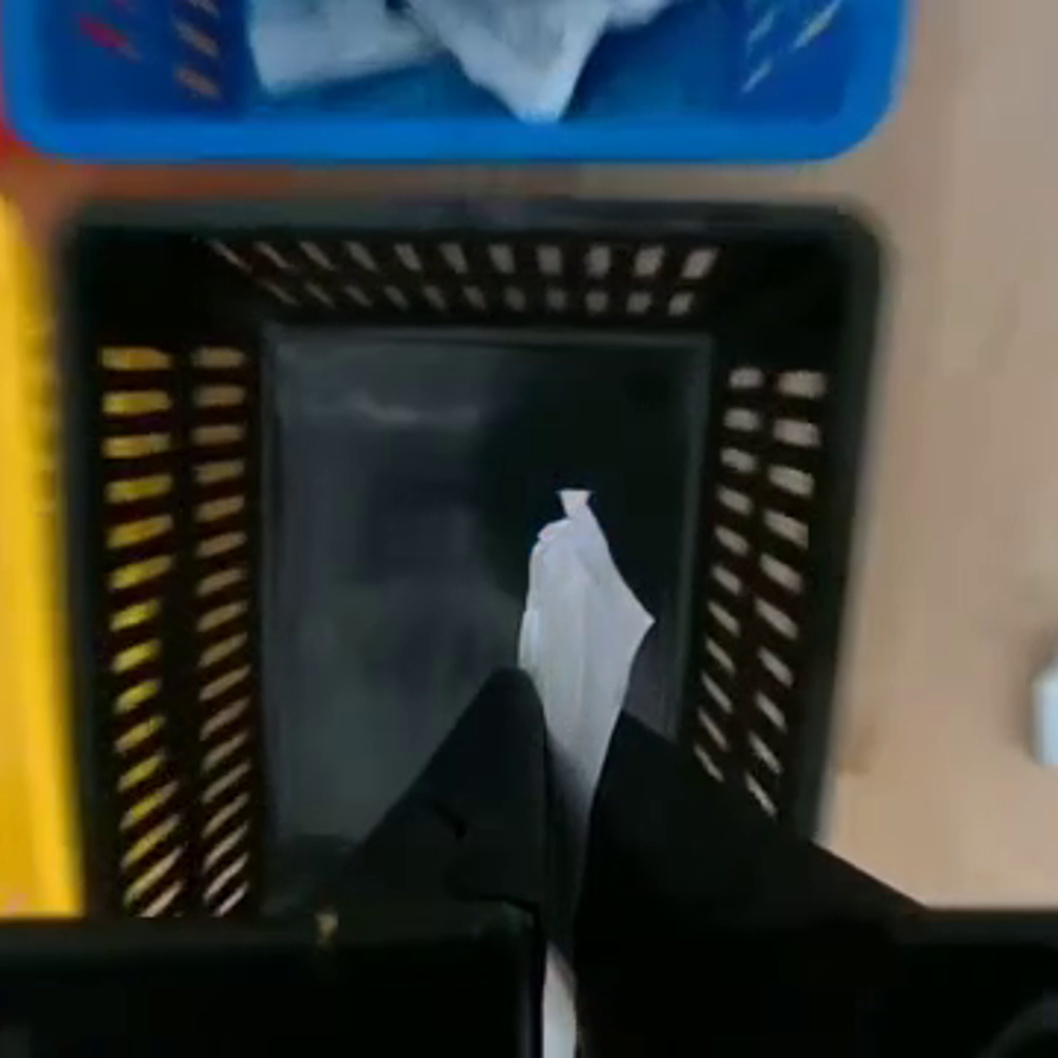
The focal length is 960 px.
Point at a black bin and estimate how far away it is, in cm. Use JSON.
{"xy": [357, 371], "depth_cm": 18.8}
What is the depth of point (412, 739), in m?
0.200
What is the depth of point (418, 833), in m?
0.068
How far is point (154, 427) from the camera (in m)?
0.156
